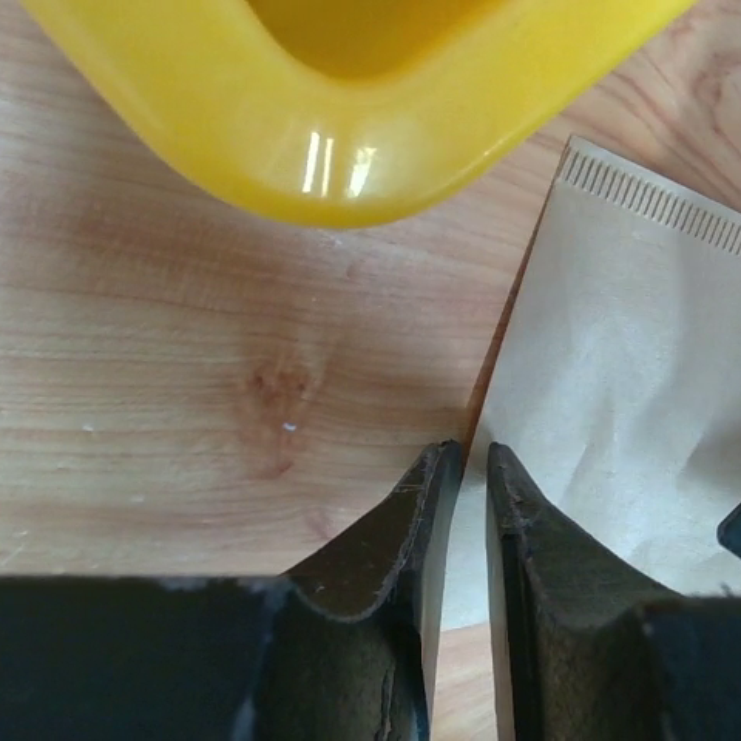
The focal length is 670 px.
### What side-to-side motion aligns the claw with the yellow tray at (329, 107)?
Left 9 mm.

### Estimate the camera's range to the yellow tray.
50 mm.

